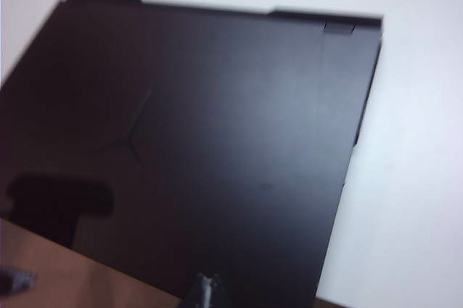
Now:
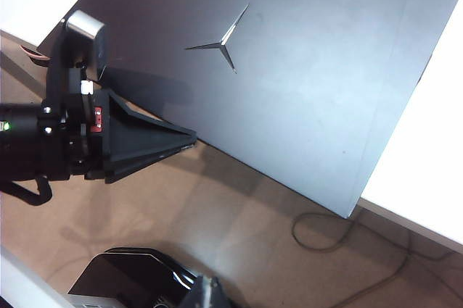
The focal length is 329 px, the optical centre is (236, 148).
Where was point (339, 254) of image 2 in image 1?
hidden
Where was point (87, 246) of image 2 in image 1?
out of view
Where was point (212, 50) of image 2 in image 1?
[118, 148]
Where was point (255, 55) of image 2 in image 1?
[165, 145]
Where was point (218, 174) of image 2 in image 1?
hidden
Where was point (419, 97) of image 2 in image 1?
[363, 155]
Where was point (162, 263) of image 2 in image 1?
out of view
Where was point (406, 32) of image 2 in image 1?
[328, 83]
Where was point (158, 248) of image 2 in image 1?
out of view
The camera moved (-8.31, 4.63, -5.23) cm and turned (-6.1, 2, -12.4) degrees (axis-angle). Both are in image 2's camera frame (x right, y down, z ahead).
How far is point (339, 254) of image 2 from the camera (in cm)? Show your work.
Match in image 1: hidden, so can't triangulate
Estimated depth: about 95.2 cm
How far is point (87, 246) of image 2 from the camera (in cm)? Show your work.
Match in image 1: out of view, so can't triangulate
Estimated depth: about 105.7 cm
